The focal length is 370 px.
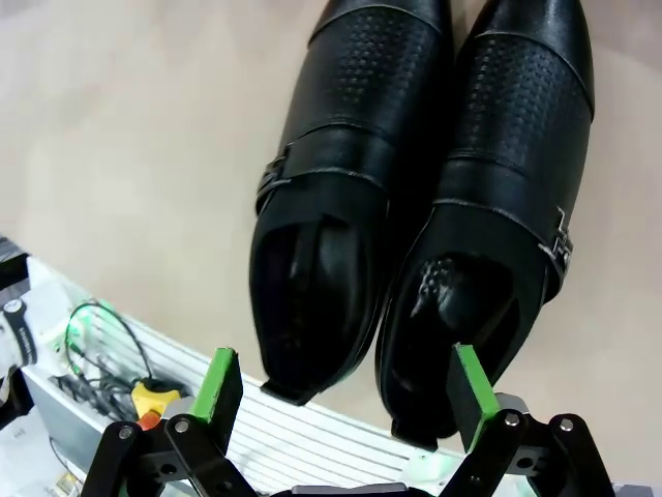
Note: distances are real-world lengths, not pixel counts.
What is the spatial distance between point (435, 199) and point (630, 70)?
0.17 m

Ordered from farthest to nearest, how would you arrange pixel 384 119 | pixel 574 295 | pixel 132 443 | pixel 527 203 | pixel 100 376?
pixel 100 376
pixel 574 295
pixel 384 119
pixel 527 203
pixel 132 443

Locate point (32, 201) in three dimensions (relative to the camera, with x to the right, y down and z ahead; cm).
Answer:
(-37.8, -6.9, 36.3)

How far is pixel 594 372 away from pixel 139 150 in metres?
0.40

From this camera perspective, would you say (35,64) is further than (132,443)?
Yes

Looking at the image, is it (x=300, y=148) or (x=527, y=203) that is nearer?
(x=527, y=203)

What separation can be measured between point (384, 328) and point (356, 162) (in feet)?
0.23

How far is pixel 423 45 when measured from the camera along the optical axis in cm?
15.4

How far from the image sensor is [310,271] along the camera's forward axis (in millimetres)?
167

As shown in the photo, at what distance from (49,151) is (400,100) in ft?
1.30

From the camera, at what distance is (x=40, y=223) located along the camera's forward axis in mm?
366

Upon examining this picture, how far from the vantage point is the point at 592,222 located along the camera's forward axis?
0.19m

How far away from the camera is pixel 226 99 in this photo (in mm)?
245

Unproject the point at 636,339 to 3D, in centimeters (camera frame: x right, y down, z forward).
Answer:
(21.7, 5.9, 19.9)

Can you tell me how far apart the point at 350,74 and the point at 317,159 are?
46mm

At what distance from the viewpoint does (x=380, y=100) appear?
15.0 cm

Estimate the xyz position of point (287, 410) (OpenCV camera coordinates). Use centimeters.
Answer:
(-6.4, 22.1, 50.3)

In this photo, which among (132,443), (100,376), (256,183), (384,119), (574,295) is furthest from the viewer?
(100,376)

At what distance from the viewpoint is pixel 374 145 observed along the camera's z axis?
0.15 m

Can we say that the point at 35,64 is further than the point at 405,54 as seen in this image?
Yes

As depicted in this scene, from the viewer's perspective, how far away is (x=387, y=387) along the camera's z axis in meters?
0.16

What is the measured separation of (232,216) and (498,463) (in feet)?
0.79

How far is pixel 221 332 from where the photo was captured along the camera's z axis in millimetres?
307
